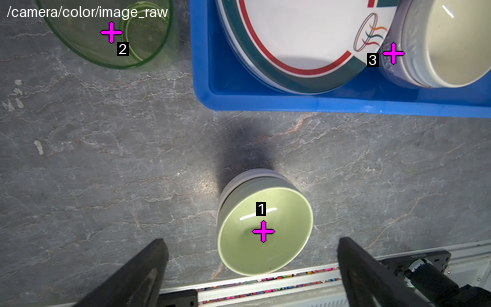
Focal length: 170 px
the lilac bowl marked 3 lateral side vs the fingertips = right
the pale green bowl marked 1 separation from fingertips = 168mm
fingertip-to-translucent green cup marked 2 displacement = left: 151mm / up: 112mm / forward: 169mm
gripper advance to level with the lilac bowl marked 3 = 159mm
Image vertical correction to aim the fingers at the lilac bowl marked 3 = up
